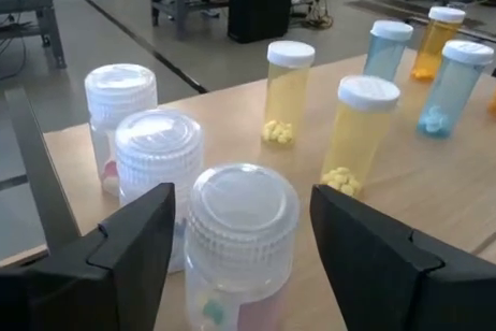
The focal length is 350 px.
Once the photo is flipped left to right, which side of the frame holds the yellow bottle @ <446, 17>, left or right?
Answer:
left
If a zoomed-in crop is centered on the small bottle @ <467, 56> and I want it on the white cap @ <291, 55> instead, which way do I slide the crop, right or left?
Answer:
left
Suppose a cable pulls the white cap @ <291, 55> and the yellow bottle @ <446, 17> toward the lens at the same speed. Does the white cap @ <291, 55> arrive first?
Answer:
yes
Rotate this picture by 180°. Which side is the white cap @ <291, 55> on relative to the small bottle @ <467, 56>, left or right?
Answer:
right
